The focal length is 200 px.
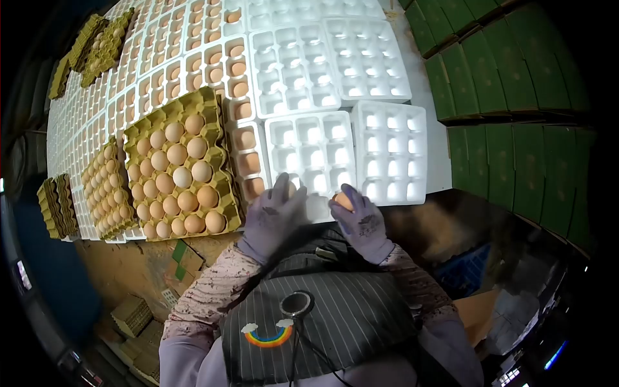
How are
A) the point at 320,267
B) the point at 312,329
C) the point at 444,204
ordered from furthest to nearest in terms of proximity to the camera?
the point at 444,204
the point at 320,267
the point at 312,329

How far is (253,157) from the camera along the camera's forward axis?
0.431 meters

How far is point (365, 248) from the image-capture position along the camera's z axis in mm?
345

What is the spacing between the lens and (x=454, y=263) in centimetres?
126.2

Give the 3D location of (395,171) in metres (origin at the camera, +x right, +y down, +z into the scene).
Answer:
(0.238, -0.048, 0.456)

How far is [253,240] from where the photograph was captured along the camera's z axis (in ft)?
1.063

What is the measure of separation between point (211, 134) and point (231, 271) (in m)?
0.247

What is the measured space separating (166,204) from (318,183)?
35.9 cm

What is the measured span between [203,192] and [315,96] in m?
0.336

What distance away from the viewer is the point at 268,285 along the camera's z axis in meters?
0.285

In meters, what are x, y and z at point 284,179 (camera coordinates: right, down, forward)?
(-0.029, -0.020, 0.360)

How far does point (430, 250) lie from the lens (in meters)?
1.313

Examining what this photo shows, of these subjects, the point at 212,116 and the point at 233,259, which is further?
the point at 212,116

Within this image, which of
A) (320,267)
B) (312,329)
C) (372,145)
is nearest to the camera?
(312,329)

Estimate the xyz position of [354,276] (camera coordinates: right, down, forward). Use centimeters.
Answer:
(7.7, 12.4, 25.8)

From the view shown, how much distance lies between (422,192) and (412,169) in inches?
2.88

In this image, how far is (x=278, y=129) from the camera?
464 millimetres

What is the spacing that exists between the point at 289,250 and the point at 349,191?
170 mm

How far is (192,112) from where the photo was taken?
33.0 centimetres

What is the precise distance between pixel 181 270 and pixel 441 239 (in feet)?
7.414

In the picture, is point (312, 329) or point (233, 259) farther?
point (233, 259)

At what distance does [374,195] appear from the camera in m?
0.487
